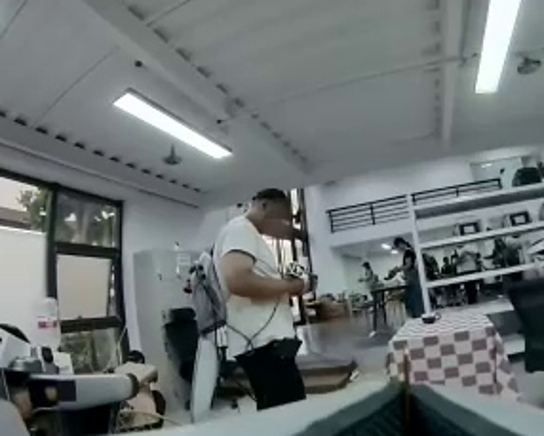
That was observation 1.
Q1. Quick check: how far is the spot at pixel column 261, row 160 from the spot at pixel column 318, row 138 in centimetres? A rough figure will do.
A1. 98

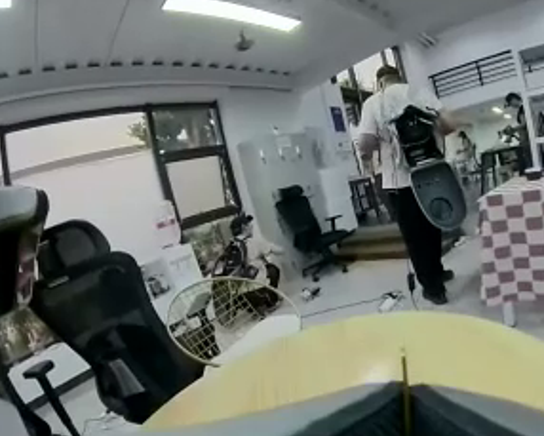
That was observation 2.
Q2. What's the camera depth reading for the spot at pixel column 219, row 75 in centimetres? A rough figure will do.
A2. 424

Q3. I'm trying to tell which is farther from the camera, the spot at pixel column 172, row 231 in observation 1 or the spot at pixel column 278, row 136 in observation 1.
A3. spot at pixel column 172, row 231 in observation 1

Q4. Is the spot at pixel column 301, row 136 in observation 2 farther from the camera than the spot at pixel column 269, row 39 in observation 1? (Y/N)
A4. Y

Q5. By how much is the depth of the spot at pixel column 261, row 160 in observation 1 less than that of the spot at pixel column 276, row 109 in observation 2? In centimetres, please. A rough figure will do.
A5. 69

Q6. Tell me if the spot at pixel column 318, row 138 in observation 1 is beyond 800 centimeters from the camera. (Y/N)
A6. N

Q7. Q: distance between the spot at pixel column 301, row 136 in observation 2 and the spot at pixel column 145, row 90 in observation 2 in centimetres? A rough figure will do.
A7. 225

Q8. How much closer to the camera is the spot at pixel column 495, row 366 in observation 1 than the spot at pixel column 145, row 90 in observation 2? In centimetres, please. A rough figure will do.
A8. 282

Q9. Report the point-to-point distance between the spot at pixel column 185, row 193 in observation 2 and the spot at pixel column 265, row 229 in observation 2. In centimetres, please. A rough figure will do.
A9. 123

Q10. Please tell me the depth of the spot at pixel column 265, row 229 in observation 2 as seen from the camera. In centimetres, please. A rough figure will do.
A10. 428

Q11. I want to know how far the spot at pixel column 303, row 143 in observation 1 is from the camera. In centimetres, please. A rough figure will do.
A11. 382

